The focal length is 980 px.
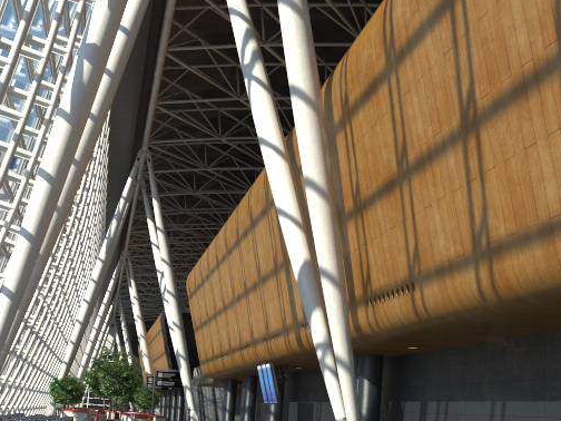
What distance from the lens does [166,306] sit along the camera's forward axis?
53.8 metres

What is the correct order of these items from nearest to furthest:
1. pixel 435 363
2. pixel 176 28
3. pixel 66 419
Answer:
pixel 435 363 < pixel 66 419 < pixel 176 28

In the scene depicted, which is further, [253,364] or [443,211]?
[253,364]

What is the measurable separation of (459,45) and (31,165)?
967 cm

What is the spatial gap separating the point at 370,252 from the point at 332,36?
2695cm

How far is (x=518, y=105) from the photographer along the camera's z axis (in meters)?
11.7

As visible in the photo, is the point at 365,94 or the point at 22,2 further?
the point at 22,2

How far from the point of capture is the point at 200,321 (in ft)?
146

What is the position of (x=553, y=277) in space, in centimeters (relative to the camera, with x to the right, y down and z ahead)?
(308, 78, 1143)

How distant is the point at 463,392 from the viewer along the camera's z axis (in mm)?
18364

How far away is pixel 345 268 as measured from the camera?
64.3 ft

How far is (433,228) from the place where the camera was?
580 inches

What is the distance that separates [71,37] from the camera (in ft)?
66.1

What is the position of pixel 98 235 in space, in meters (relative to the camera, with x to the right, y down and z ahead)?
(-10.14, 1.36, 54.52)

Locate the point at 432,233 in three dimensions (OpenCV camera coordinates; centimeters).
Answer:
(222, 36, 1478)

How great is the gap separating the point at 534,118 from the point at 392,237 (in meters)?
5.50

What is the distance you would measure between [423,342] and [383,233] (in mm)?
2808

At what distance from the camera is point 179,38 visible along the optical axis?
4226cm

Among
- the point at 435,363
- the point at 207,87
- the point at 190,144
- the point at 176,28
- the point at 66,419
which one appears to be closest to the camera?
the point at 435,363

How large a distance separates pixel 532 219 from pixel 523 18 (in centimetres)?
220

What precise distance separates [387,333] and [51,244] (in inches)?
286

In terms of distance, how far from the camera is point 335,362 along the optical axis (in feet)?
67.4

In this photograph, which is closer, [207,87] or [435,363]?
[435,363]
